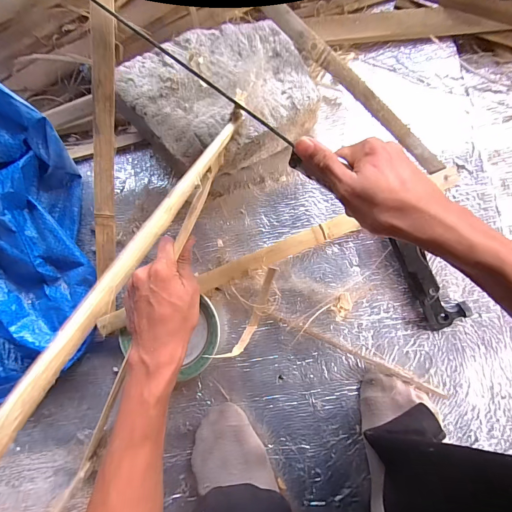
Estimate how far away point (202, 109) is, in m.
0.35
